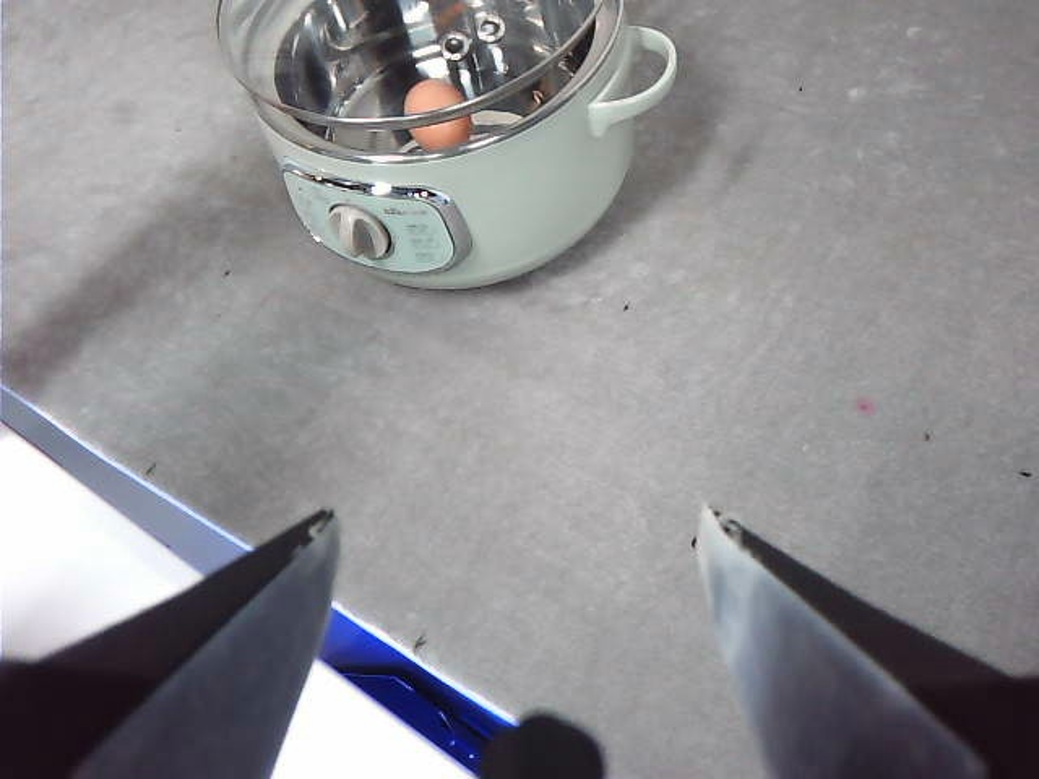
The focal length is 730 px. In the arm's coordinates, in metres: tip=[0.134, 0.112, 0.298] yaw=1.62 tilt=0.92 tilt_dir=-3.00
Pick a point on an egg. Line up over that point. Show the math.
Egg: pixel (434, 96)
Spot straight below the gripper: (592, 740)
Gap right in the image ≈ -0.087 m
Gap up in the image ≈ 0.372 m
Image right, in the arm's axes = (cos(yaw), sin(yaw)) = (cos(1.62), sin(1.62)) = (-0.049, 0.999)
Image up, in the arm's axes = (-sin(yaw), cos(yaw)) = (-0.999, -0.049)
Move = gap right · image right + gap up · image up = -0.087 · (-0.049, 0.999) + 0.372 · (-0.999, -0.049) = (-0.367, -0.105) m
Goal = tip + move = (0.134, 0.112) + (-0.367, -0.105) = (-0.233, 0.007) m
Length of the move = √((-0.367)² + (-0.105)²) = 0.382 m
Lined up to begin with (within 0.02 m)? 0.382 ≥ 0.02, so no
